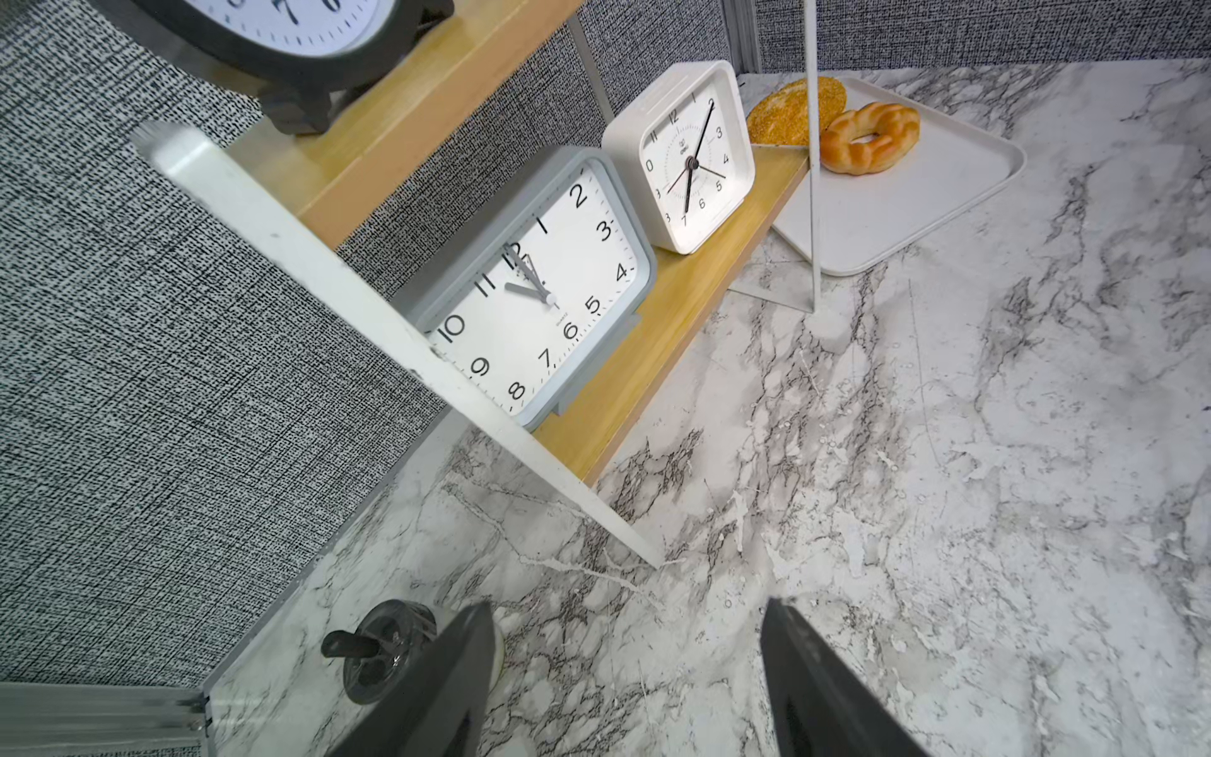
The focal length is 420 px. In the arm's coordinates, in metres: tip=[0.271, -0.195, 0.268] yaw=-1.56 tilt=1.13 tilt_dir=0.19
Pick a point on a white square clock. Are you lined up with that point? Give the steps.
White square clock: at (678, 148)
Going straight down, the gripper lands at: (755, 684)
Gap right in the image ≈ 0.026 m, after correcting for the viewing angle (in raw pixels, the point is left of the landing spot)
Gap up in the image ≈ 0.252 m
Image right, in the arm's axes = (cos(yaw), sin(yaw)) = (cos(-1.56), sin(-1.56)) = (0.011, -1.000)
Image up, in the arm's axes = (-sin(yaw), cos(yaw)) = (1.000, 0.011)
Move = gap right × image right + gap up × image up = 0.026 × (0.011, -1.000) + 0.252 × (1.000, 0.011) = (0.252, -0.023) m
New position = tip + move = (0.271, -0.195) + (0.252, -0.023) = (0.523, -0.218) m
Length of the move = √(0.252² + (-0.023)²) = 0.253 m
Lined up (within 0.02 m)? 0.253 ≥ 0.02, so no
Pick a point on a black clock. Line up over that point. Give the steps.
Black clock: at (300, 53)
Going straight down, the gripper lands at: (755, 684)
Gap right in the image ≈ -0.083 m
Gap up in the image ≈ 0.155 m
Image right, in the arm's axes = (cos(yaw), sin(yaw)) = (cos(-1.56), sin(-1.56)) = (0.011, -1.000)
Image up, in the arm's axes = (-sin(yaw), cos(yaw)) = (1.000, 0.011)
Move = gap right × image right + gap up × image up = -0.083 × (0.011, -1.000) + 0.155 × (1.000, 0.011) = (0.154, 0.085) m
New position = tip + move = (0.271, -0.195) + (0.154, 0.085) = (0.425, -0.110) m
Length of the move = √(0.154² + 0.085²) = 0.176 m
Lined up before the move (within 0.02 m)? 0.176 ≥ 0.02, so no
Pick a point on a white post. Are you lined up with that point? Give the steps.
White post: at (174, 148)
Going straight down, the gripper lands at: (755, 684)
Gap right in the image ≈ -0.065 m
Gap up in the image ≈ 0.076 m
Image right, in the arm's axes = (cos(yaw), sin(yaw)) = (cos(-1.56), sin(-1.56)) = (0.011, -1.000)
Image up, in the arm's axes = (-sin(yaw), cos(yaw)) = (1.000, 0.011)
Move = gap right × image right + gap up × image up = -0.065 × (0.011, -1.000) + 0.076 × (1.000, 0.011) = (0.075, 0.066) m
New position = tip + move = (0.271, -0.195) + (0.075, 0.066) = (0.346, -0.129) m
Length of the move = √(0.075² + 0.066²) = 0.100 m
Lined up (within 0.02 m)? 0.100 ≥ 0.02, so no
